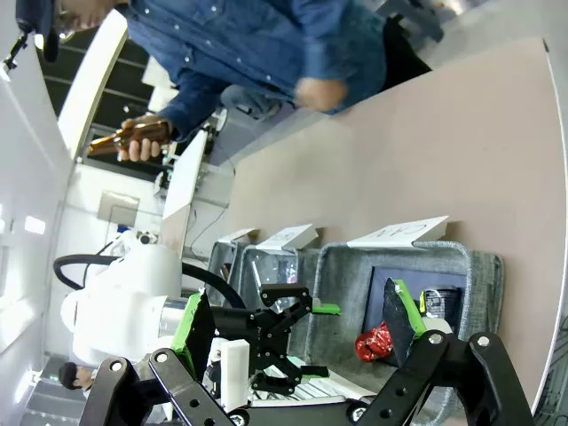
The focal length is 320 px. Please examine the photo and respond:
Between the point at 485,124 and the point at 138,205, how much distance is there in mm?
5815

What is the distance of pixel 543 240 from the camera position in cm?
31.0

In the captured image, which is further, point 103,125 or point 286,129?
point 103,125

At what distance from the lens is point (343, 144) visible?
729 millimetres

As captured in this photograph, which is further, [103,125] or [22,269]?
[103,125]

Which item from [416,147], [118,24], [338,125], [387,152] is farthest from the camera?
[118,24]

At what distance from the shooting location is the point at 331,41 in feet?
1.792

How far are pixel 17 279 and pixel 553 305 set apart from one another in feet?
14.428

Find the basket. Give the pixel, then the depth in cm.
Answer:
(479, 265), 31.8 cm

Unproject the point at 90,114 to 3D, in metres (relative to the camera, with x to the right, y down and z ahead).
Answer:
(-3.228, -1.752, 4.554)

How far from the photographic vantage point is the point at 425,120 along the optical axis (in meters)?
0.521

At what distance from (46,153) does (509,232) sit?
4.565 m

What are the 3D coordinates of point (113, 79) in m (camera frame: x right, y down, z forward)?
(-2.937, -2.410, 4.668)

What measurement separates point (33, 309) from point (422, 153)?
5016 millimetres

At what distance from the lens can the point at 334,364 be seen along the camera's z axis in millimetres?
535

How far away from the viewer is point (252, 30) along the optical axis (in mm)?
588

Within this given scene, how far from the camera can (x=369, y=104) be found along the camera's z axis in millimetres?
667

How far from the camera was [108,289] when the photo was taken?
37.3cm
